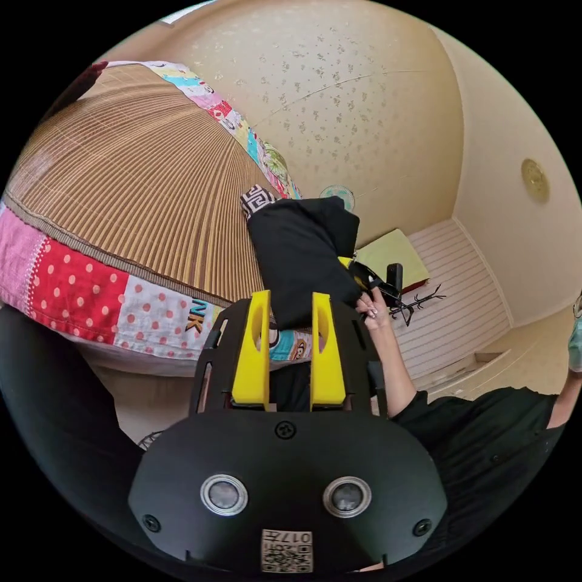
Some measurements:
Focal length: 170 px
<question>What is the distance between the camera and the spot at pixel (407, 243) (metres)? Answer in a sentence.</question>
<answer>The depth of the spot at pixel (407, 243) is 2.107 m.</answer>
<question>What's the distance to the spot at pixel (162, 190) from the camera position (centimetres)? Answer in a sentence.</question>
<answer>In this image, the depth of the spot at pixel (162, 190) is roughly 18.1 cm.</answer>
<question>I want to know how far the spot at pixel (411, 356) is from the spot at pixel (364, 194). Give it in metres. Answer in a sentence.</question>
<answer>The straight-line distance between the spot at pixel (411, 356) and the spot at pixel (364, 194) is 2.204 m.</answer>
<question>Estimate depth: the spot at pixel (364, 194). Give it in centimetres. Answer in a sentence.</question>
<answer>The z-distance from the camera to the spot at pixel (364, 194) is 169.9 cm.</answer>
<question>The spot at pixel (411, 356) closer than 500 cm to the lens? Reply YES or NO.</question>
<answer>YES</answer>
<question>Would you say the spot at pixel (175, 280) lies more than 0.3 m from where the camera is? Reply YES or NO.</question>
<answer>NO</answer>
